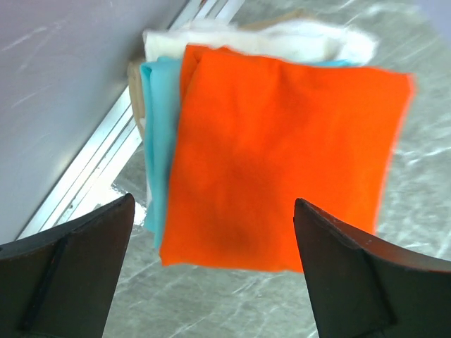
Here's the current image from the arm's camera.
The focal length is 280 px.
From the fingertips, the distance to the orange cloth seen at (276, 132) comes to 122mm.
